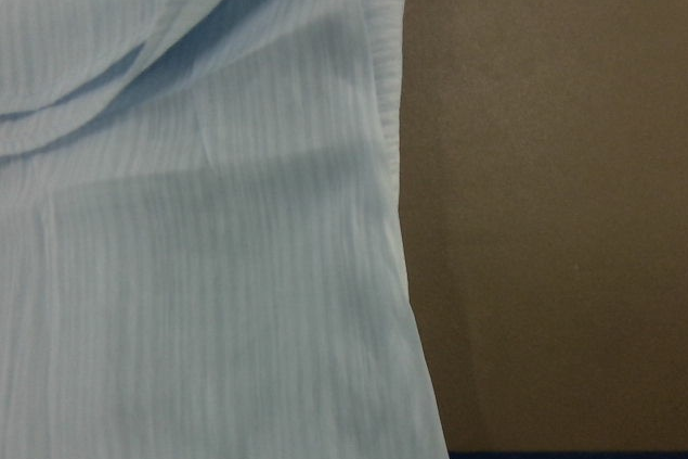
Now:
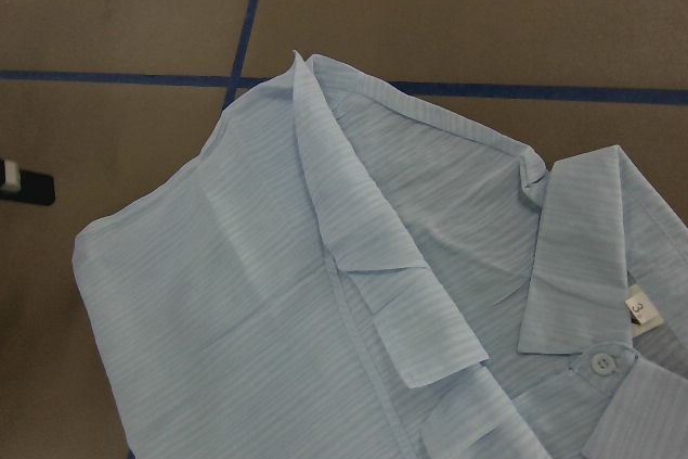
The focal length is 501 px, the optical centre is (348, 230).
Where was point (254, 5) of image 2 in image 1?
out of view
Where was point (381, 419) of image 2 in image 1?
out of view
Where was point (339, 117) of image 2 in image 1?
out of view
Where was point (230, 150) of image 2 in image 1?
out of view
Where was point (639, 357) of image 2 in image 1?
out of view
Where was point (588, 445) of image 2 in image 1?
out of view
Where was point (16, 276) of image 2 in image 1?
out of view
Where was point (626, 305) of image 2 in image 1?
out of view
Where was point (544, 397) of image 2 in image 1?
out of view
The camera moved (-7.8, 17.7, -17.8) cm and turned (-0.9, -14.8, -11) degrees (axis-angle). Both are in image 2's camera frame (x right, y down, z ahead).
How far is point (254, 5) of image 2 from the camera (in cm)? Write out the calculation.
In image 1: out of view, so can't triangulate
Estimated depth ≈ 43.8 cm
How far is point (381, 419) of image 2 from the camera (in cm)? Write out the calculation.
In image 1: out of view, so can't triangulate
Estimated depth ≈ 32.1 cm
